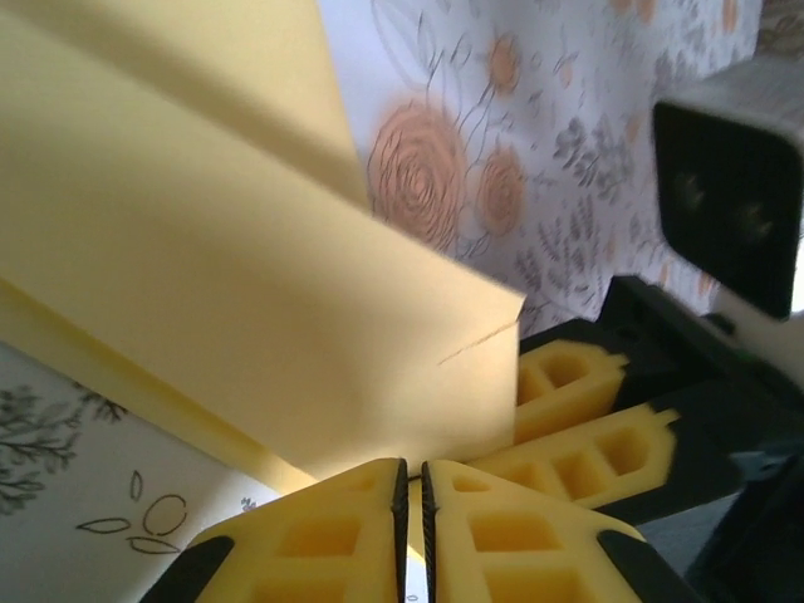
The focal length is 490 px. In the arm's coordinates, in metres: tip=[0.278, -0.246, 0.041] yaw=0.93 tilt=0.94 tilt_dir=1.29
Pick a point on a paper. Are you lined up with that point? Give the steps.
Paper: pixel (342, 344)
Spot straight below the gripper: (353, 457)
Offset right in the image ≈ -0.003 m
Offset up in the image ≈ 0.026 m
Image right, in the arm's axes = (cos(yaw), sin(yaw)) = (cos(0.93), sin(0.93)) = (0.598, 0.802)
Image up, in the arm's axes = (-sin(yaw), cos(yaw)) = (-0.802, 0.598)
Move = offset right × image right + offset up × image up = -0.003 × (0.598, 0.802) + 0.026 × (-0.802, 0.598) = (-0.023, 0.013) m
Goal = tip + move = (0.278, -0.246) + (-0.023, 0.013) = (0.255, -0.233) m
Distance to move = √((-0.023)² + 0.013²) = 0.026 m
Lined up (within 0.02 m)? 0.026 ≥ 0.02, so no
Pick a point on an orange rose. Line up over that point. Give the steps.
Orange rose: pixel (500, 191)
Spot straight below the gripper: (353, 457)
Offset right in the image ≈ 0.076 m
Offset up in the image ≈ 0.058 m
Image right, in the arm's axes = (cos(yaw), sin(yaw)) = (cos(0.93), sin(0.93)) = (0.598, 0.802)
Image up, in the arm's axes = (-sin(yaw), cos(yaw)) = (-0.802, 0.598)
Move = offset right × image right + offset up × image up = 0.076 × (0.598, 0.802) + 0.058 × (-0.802, 0.598) = (-0.001, 0.096) m
Goal = tip + move = (0.278, -0.246) + (-0.001, 0.096) = (0.277, -0.150) m
Distance to move = √((-0.001)² + 0.096²) = 0.096 m
Already lined up (within 0.02 m)? 0.096 ≥ 0.02, so no
